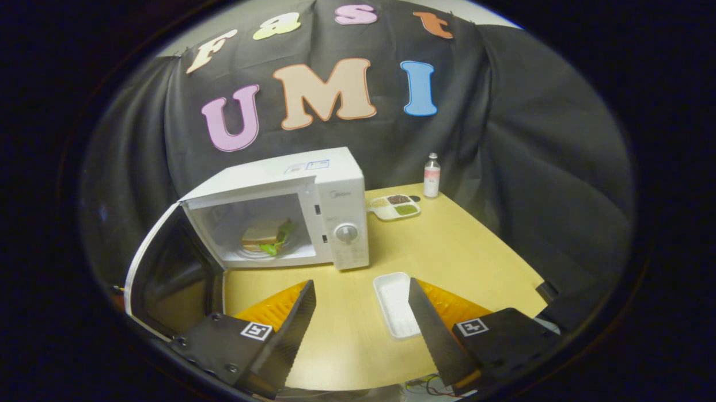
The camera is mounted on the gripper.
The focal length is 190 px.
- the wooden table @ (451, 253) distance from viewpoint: 40.8 cm
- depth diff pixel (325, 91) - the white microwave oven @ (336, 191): 26.4 cm
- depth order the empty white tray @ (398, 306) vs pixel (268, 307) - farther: the empty white tray @ (398, 306)
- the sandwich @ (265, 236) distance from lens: 40.4 cm
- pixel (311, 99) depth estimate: 57.4 cm
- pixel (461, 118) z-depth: 69.7 cm
